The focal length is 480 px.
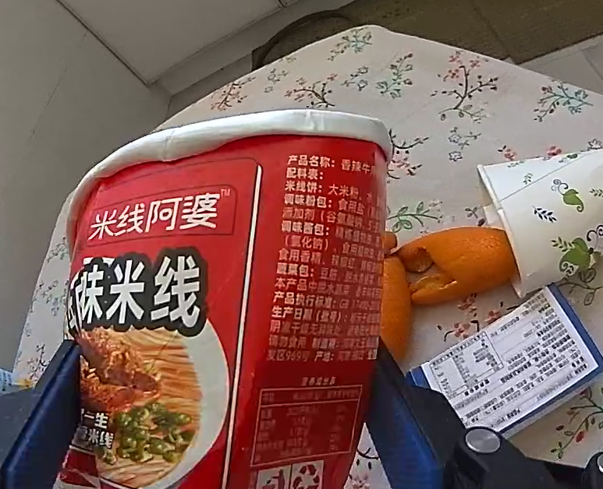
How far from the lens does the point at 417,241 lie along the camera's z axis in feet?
0.942

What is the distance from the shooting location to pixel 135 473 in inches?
3.26

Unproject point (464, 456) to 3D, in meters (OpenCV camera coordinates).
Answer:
(0.029, 0.036, 0.073)

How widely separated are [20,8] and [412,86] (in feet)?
2.709

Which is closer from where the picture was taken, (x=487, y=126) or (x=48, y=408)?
(x=48, y=408)

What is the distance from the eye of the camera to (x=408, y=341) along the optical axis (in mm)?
273

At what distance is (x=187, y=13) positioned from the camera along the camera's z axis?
3.085 feet

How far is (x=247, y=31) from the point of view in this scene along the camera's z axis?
101.2 centimetres

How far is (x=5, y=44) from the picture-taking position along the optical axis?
2.337 ft

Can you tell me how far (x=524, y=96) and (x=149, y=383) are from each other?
1.109 ft

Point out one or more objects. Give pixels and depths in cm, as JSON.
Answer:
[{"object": "red noodle cup", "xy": [232, 313], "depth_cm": 8.7}, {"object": "tipped paper cup", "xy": [555, 219], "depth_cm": 22.5}]

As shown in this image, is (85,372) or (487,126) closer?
(85,372)

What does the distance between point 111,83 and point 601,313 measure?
103.2cm

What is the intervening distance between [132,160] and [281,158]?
35 millimetres

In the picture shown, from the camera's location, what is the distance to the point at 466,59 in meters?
0.365

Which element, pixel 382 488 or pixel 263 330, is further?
pixel 382 488

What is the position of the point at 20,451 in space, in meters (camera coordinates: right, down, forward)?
(-0.046, 0.037, 0.067)

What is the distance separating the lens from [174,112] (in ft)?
3.728
